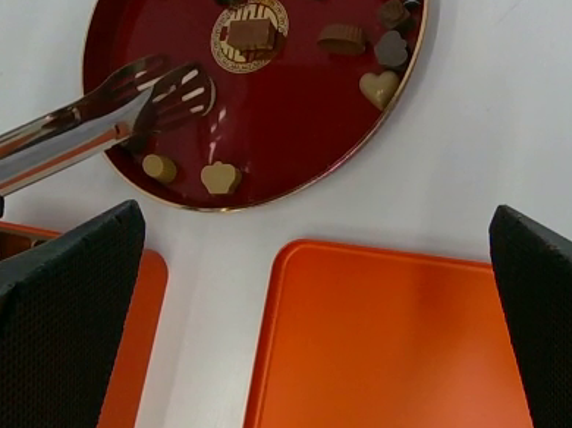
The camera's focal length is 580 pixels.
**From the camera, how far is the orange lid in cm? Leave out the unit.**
35.5

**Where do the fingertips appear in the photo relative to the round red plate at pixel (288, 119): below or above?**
below

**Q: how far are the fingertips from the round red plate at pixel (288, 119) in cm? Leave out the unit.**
28.4

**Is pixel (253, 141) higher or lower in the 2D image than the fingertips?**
higher

